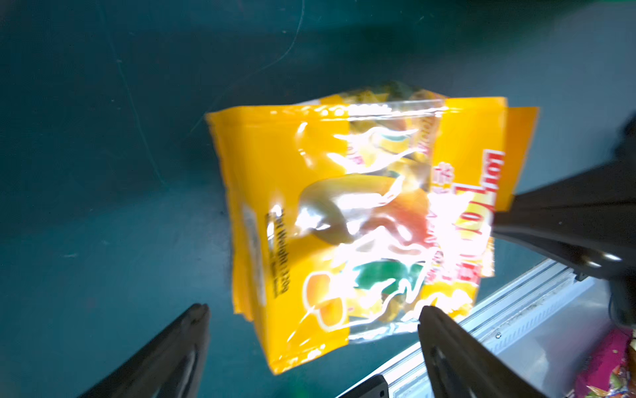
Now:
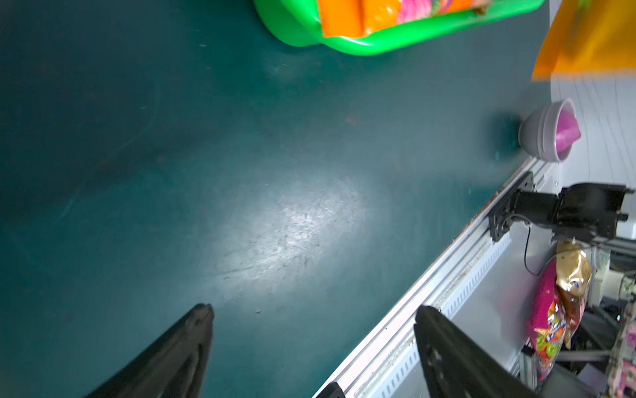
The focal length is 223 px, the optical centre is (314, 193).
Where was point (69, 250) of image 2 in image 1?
[191, 172]
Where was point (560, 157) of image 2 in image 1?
out of view
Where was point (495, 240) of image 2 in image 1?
[578, 278]
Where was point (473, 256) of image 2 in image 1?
[548, 289]
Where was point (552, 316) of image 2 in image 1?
[613, 379]
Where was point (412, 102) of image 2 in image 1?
[546, 96]
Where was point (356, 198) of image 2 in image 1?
hidden
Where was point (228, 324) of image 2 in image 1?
hidden
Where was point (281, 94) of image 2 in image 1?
[419, 51]
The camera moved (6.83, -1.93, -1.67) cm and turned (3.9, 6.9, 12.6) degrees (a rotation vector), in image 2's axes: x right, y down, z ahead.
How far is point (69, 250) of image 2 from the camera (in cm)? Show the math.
Match in image 1: (191, 172)
Lens distortion: small
With the camera's turn undone = (191, 172) rotated by (-3.9, -6.9, -12.6) degrees = (153, 219)
Shift in x = 153 - 69 = 84 px
Pixels from centre = 153 - 314 = -161 px
Depth = (focal length * move right - pixels from centre * move ahead) / shift = (223 * 6.83 - (-161) * (-1.67)) / 84 = (1523.09 - 268.87) / 84 = 1254.22 / 84 = 14.9 cm
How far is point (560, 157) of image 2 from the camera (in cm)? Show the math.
Match in image 1: out of view, so can't triangulate
Depth by eye ~ 44.2 cm
